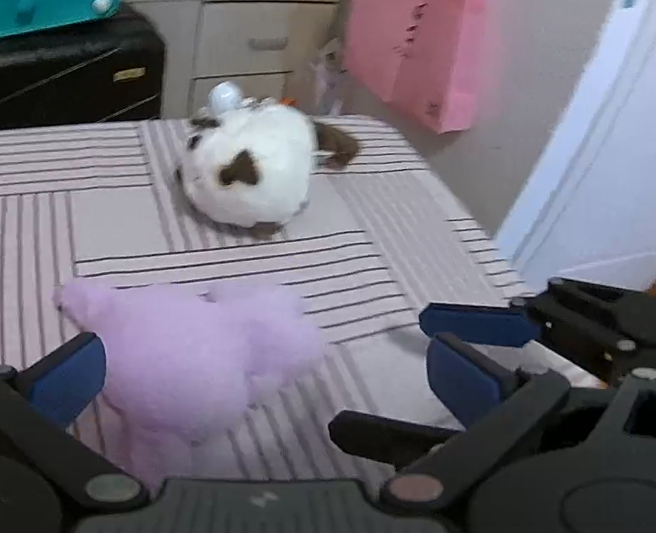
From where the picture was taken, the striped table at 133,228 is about 28.3 centimeters away.
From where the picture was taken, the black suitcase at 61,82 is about 68.1 centimeters away.
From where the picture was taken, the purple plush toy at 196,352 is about 20.9 centimeters away.
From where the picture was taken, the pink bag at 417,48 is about 84.8 centimeters away.
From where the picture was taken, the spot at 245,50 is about 109.5 centimeters away.
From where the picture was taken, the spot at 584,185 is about 87.4 centimeters away.
